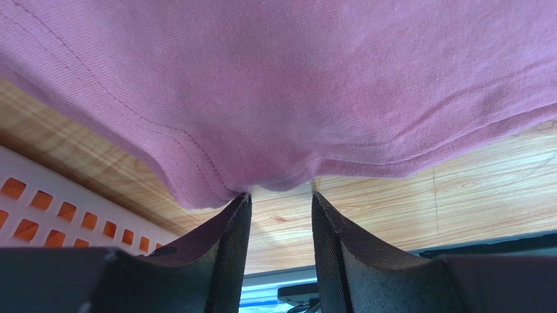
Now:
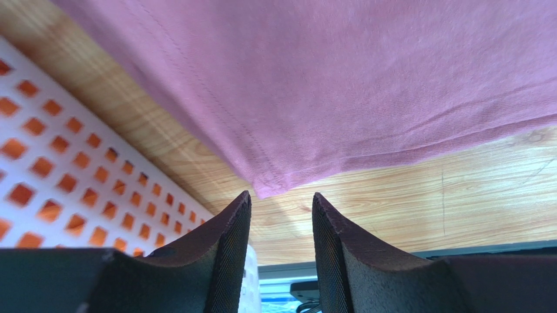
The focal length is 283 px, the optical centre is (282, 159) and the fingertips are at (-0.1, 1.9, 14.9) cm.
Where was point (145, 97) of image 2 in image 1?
[49, 111]
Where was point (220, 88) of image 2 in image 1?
[133, 97]
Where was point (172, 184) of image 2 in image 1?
[114, 209]
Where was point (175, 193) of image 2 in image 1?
[118, 219]
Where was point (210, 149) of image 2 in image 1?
[149, 167]
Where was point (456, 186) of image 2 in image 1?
[450, 184]
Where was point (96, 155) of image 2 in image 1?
out of view
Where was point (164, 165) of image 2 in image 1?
[103, 186]
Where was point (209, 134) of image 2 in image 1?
[145, 149]
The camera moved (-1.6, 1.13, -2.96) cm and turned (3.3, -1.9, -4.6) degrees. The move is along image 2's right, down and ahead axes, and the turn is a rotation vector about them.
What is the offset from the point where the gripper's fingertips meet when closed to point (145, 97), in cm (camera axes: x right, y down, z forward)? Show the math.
Match in image 1: (49, 111)
Lens distortion: small
Without the rotation = (49, 111) rotated by (-3.3, 1.9, 4.6) degrees = (70, 111)
Parallax in x = 70 - 145 = -75 px
Pixels from centre = 70 - 282 = -212 px
Depth = (focal length × move right - pixels from centre × move ahead) / parallax = (283 × (-1.6) - (-212) × (-2.96)) / (-75) = (-452.8 - 627.52) / (-75) = -1080.32 / (-75) = 14.4 cm
Right of the camera = (x - centre x) × depth / focal length = (145 - 282) × 14.4 / 283 = -7.0 cm
Down from the camera = (y - centre y) × depth / focal length = (97 - 159) × 14.4 / 283 = -3.2 cm
Offset = (right, down, depth) - fingertips = (-7.0, -3.2, 14.4) - (-0.1, 1.9, 14.9) = (-6.9, -5.1, -0.5) cm
Would the fingertips close on that exact spot? no
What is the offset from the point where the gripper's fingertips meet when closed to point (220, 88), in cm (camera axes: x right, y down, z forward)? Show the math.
Match in image 1: (133, 97)
Lens distortion: small
Without the rotation = (133, 97) rotated by (-3.3, 1.9, 4.6) degrees = (151, 104)
Parallax in x = 151 - 220 = -69 px
Pixels from centre = 151 - 282 = -131 px
Depth = (focal length × move right - pixels from centre × move ahead) / parallax = (283 × (-1.6) - (-131) × (-2.96)) / (-69) = (-452.8 - 387.76) / (-69) = -840.56 / (-69) = 12.2 cm
Right of the camera = (x - centre x) × depth / focal length = (220 - 282) × 12.2 / 283 = -2.7 cm
Down from the camera = (y - centre y) × depth / focal length = (88 - 159) × 12.2 / 283 = -3.1 cm
Offset = (right, down, depth) - fingertips = (-2.7, -3.1, 12.2) - (-0.1, 1.9, 14.9) = (-2.6, -5.0, -2.7) cm
Would the fingertips close on that exact spot? no
